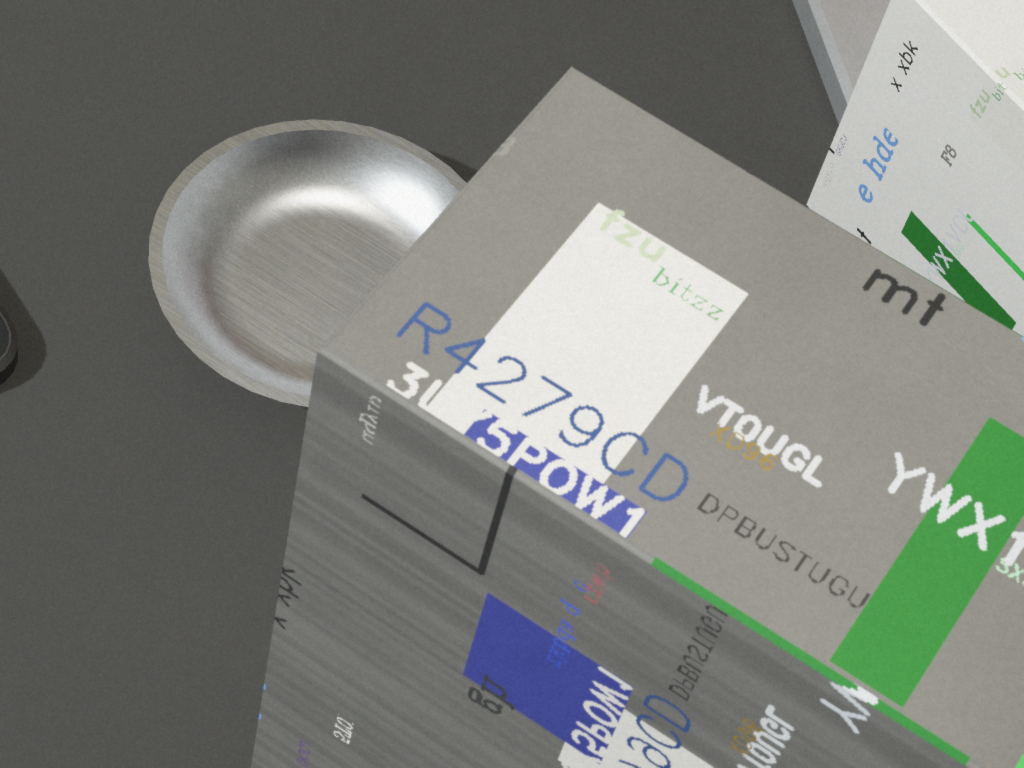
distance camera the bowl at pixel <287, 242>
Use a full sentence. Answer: The camera is separated from the bowl at pixel <287, 242> by 57.8 centimeters.
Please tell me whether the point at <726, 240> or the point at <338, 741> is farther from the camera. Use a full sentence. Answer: Depth comparison of the point at <726, 240> and the point at <338, 741>: the farther is the point at <338, 741>.
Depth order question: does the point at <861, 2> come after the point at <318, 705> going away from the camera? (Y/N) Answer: Y
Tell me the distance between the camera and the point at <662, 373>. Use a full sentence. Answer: The point at <662, 373> lies at roughly 31.1 centimeters from the camera.
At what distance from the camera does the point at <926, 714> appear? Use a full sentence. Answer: The point at <926, 714> appears at a camera distance of 29.0 centimeters.
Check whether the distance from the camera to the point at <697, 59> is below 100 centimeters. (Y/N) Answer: Y
